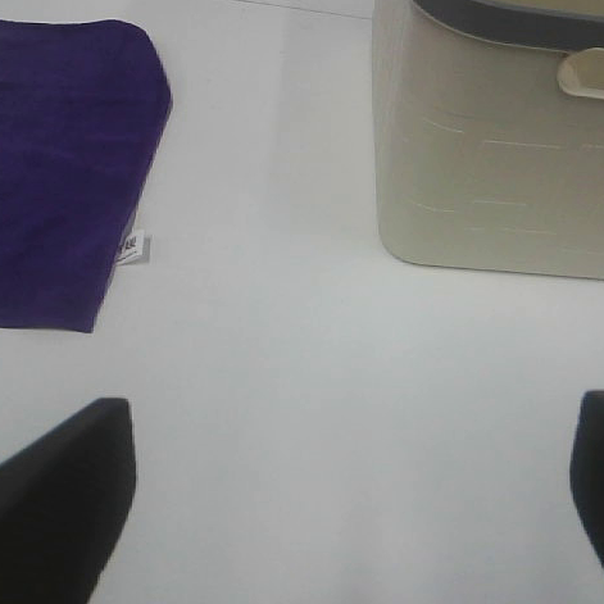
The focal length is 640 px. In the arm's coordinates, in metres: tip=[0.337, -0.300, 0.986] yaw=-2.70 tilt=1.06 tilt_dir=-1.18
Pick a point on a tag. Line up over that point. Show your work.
Tag: pixel (132, 246)
Spot straight below the gripper: below the picture
Error right in the picture ≈ -0.125 m
Error up in the picture ≈ 0.254 m
Picture right, in the arm's axes = (cos(yaw), sin(yaw)) = (cos(-2.70), sin(-2.70)) = (-0.904, -0.427)
Picture up, in the arm's axes = (-sin(yaw), cos(yaw)) = (0.427, -0.904)
Move = error right × picture right + error up × picture up = -0.125 × (-0.904, -0.427) + 0.254 × (0.427, -0.904) = (0.221, -0.176) m
Target = tip + move = (0.337, -0.300) + (0.221, -0.176) = (0.558, -0.476) m
Length of the move = √(0.221² + (-0.176)²) = 0.283 m
Lined up before moving (within 0.02 m)? 0.283 ≥ 0.02, so no
